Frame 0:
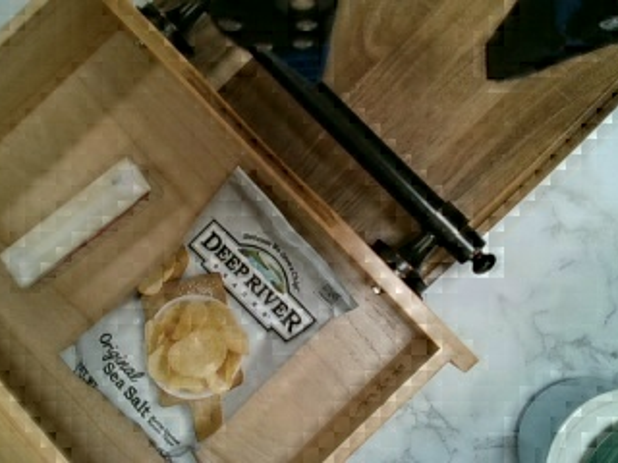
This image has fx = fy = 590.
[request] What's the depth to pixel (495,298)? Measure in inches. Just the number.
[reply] 17.9
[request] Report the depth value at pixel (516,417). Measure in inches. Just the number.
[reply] 17.6
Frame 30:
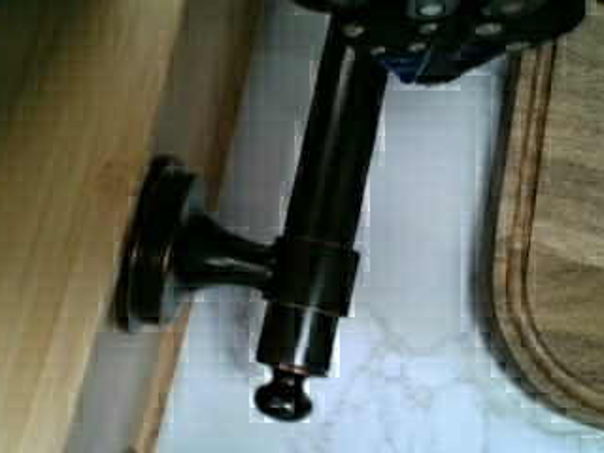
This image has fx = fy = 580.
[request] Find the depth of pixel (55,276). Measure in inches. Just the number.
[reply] 4.5
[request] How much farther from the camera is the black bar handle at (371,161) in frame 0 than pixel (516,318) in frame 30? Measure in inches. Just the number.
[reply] 6.2
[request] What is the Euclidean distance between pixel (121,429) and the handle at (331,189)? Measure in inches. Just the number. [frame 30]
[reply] 3.6
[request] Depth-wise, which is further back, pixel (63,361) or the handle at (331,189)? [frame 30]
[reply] handle at (331,189)
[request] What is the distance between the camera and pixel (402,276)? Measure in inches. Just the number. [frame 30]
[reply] 9.8
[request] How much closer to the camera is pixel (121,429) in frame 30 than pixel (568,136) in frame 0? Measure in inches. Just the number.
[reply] 11.4
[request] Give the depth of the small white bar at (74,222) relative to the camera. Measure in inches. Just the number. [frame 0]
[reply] 16.7
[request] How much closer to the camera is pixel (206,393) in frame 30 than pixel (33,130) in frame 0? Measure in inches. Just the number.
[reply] 9.0
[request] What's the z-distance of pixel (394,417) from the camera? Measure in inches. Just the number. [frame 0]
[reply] 17.9
